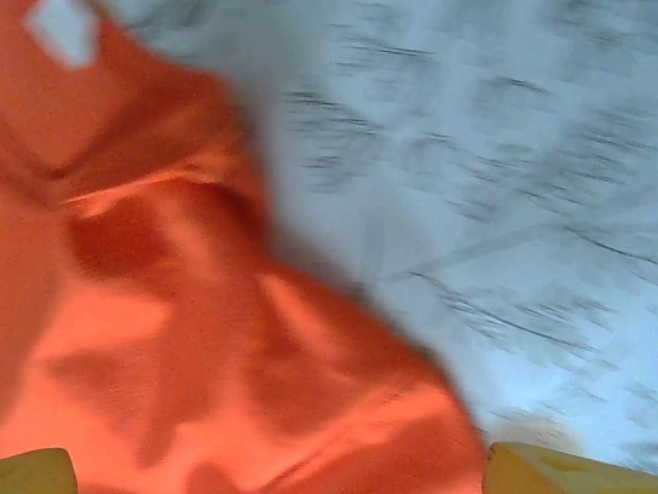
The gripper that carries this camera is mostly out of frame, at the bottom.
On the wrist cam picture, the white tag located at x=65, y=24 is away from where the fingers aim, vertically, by 3.4 inches up.
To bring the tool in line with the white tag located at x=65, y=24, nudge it left.
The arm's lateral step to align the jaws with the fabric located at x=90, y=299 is 2.7 inches left.
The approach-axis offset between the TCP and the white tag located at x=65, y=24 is 4.7 inches.
